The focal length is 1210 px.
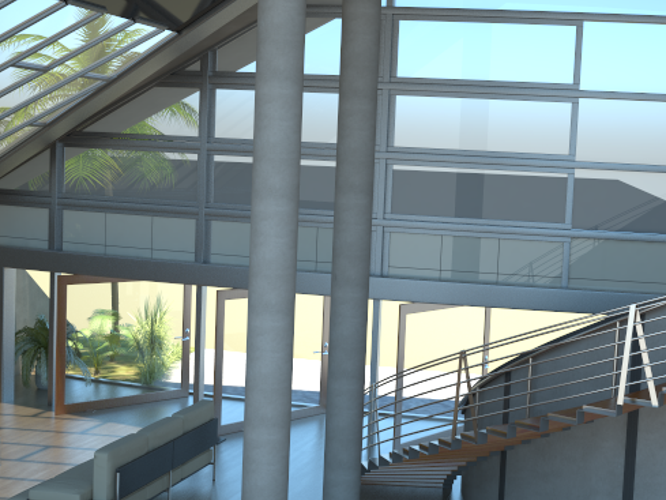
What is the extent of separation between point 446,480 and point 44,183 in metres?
7.69

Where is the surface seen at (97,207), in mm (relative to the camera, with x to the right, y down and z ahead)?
(-3299, -590, 17462)

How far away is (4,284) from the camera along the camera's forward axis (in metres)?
18.0

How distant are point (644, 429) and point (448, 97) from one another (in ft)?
20.5

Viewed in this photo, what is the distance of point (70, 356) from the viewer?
1743cm

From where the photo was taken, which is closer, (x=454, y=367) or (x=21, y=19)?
(x=21, y=19)

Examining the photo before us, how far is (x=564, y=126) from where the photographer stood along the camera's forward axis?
1525 cm

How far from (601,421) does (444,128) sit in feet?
18.7

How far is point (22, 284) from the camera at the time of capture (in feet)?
66.6

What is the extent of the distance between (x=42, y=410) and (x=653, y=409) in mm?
9959

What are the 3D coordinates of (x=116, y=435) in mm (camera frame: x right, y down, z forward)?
(-2845, 2453, 16275)

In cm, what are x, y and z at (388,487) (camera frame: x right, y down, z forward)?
(65, 277, 1407)

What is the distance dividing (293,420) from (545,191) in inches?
199

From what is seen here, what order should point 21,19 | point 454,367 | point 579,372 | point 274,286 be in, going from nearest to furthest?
point 274,286, point 579,372, point 21,19, point 454,367

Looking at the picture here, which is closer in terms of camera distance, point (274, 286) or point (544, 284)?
point (274, 286)

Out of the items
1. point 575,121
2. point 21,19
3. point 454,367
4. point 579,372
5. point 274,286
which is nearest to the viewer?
point 274,286

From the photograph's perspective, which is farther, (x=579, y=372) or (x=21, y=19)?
(x=21, y=19)

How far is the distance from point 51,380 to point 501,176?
7.27 metres

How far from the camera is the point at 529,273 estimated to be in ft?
50.8

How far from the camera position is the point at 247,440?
32.4 ft

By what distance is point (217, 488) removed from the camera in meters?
13.8

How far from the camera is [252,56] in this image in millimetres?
16373

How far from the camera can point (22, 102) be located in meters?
15.2
